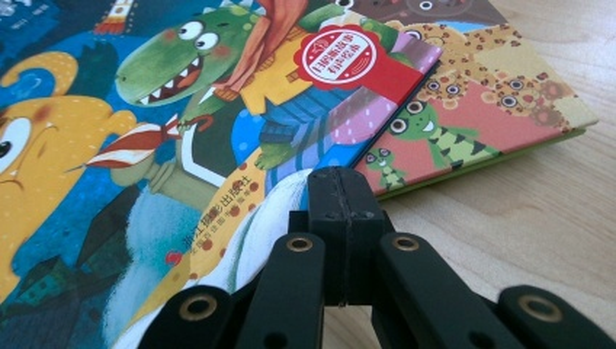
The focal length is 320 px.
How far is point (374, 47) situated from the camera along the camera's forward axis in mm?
136

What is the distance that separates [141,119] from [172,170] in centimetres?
3.3

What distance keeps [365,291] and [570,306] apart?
0.038 m

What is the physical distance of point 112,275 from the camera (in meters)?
0.093

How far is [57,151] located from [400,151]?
13.3 centimetres

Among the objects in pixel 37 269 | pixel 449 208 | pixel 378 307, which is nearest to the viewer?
pixel 378 307

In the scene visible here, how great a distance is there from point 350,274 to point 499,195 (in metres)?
0.084

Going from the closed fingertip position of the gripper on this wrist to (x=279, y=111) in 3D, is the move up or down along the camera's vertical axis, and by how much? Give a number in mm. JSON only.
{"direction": "up", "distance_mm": 29}

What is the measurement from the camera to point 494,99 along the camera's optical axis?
0.120 m

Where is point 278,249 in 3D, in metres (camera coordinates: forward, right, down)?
(0.067, -0.006, 0.016)

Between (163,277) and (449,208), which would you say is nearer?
(163,277)

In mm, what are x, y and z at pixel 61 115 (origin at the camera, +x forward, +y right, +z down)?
(143, -112, -27)

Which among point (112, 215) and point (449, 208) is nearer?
point (112, 215)

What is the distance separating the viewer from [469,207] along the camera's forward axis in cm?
12.4

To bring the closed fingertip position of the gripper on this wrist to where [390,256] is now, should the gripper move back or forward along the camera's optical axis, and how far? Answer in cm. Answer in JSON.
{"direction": "back", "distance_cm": 4.7}

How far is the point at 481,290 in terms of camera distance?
0.110 m

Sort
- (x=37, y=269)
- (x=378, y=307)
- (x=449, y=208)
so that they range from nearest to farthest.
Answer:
(x=378, y=307)
(x=37, y=269)
(x=449, y=208)

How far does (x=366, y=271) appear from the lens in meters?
0.075

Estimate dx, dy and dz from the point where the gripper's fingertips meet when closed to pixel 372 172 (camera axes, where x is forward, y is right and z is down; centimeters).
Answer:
(0.3, 1.5, -0.7)

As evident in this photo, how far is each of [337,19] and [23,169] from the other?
0.144 metres

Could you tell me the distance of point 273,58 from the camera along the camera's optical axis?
0.131 metres

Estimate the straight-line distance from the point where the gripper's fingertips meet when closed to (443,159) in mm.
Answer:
42

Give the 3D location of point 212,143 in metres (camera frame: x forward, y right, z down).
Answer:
(0.110, -0.033, -0.011)

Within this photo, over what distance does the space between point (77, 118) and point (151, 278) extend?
94 mm

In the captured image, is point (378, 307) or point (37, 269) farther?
point (37, 269)

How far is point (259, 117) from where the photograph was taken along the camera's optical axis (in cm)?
11.3

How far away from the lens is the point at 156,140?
0.115 metres
